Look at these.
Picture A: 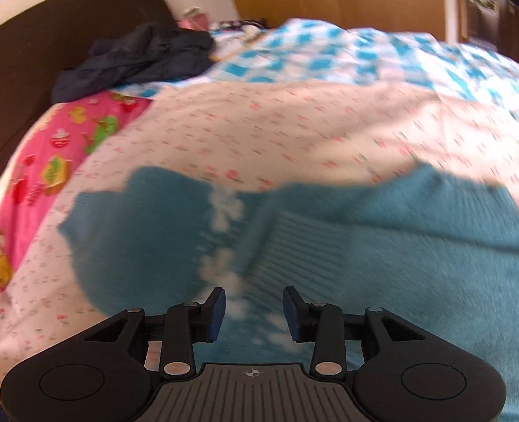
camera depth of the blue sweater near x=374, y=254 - 186 millimetres.
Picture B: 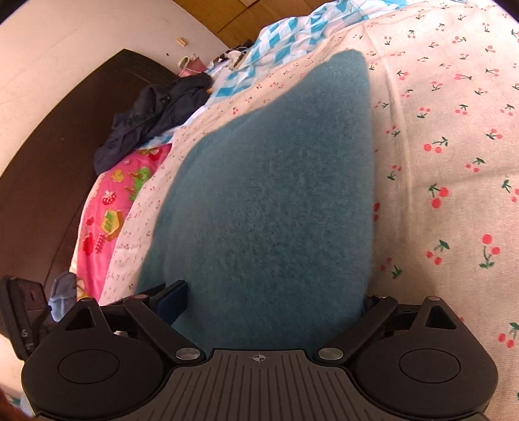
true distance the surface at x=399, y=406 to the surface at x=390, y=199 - 119 millimetres.
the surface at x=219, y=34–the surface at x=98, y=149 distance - 1732 millimetres.
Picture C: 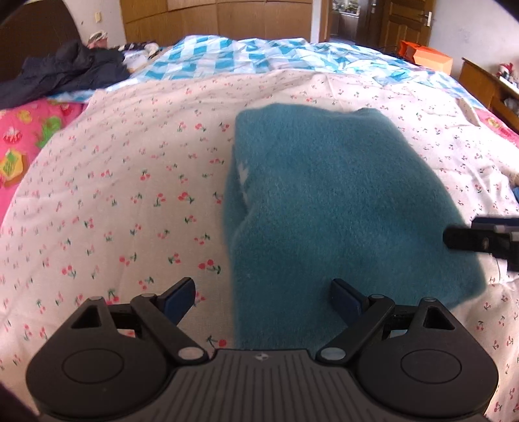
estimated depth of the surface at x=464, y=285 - 130 millimetres.
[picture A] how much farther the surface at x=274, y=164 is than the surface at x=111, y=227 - 73 millimetres.
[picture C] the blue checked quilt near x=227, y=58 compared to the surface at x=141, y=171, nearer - The surface at x=141, y=171.
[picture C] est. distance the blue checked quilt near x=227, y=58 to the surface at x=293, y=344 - 763 millimetres.
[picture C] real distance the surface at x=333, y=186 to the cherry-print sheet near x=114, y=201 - 223 millimetres.
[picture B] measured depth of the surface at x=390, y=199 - 130 millimetres.
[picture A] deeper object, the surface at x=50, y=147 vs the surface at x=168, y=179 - The surface at x=50, y=147.
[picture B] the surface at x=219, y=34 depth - 1740 millimetres.
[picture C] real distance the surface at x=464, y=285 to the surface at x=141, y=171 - 342 millimetres.
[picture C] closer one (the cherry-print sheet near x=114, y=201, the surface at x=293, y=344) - The surface at x=293, y=344.
